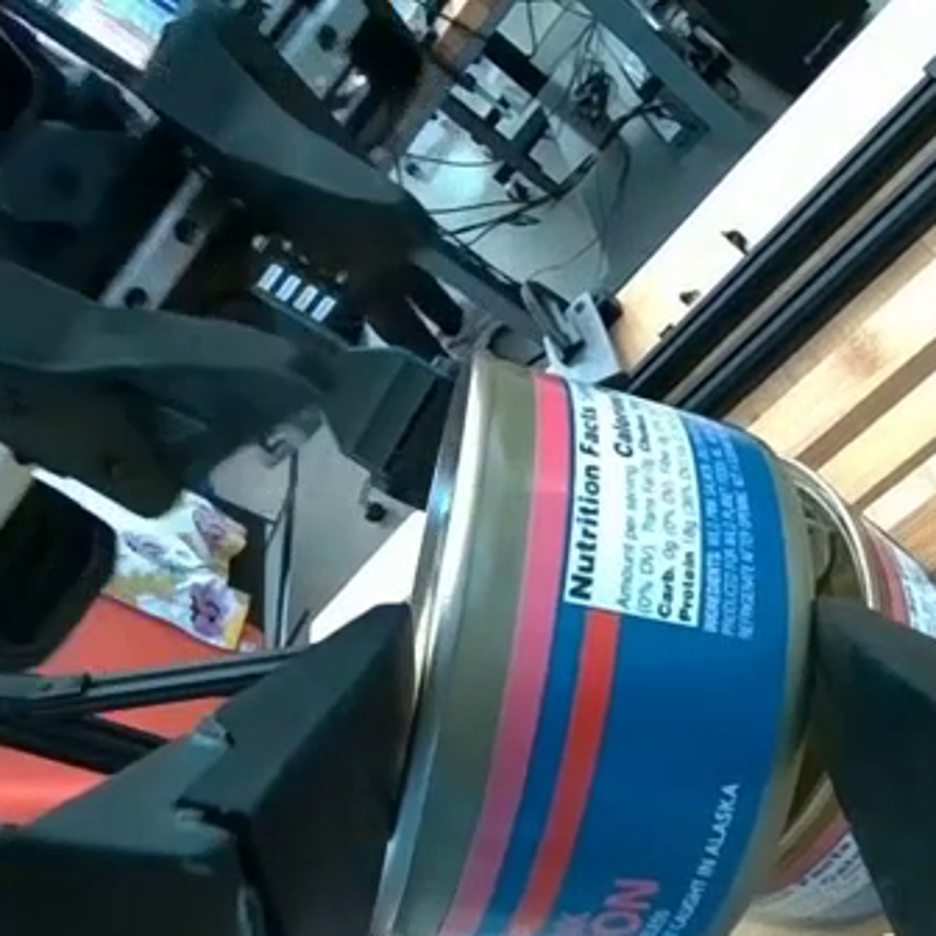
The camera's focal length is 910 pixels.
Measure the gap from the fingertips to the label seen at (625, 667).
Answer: 12 mm.
